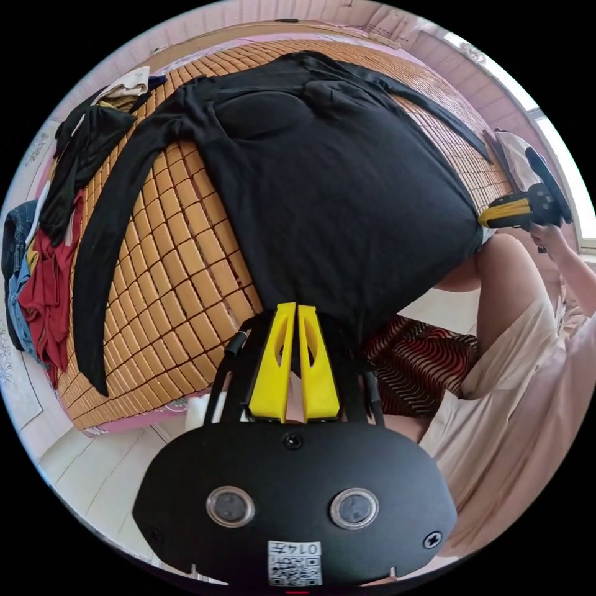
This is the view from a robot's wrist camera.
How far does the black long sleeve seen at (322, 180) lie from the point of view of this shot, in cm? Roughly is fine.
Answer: 17 centimeters
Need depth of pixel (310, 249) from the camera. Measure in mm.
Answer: 176 millimeters
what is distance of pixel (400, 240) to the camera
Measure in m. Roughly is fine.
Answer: 0.19 meters
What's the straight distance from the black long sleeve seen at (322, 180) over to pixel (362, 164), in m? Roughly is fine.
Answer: 0.07 meters
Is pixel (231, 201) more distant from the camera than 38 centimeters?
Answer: No
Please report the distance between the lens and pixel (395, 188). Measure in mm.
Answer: 179 millimeters
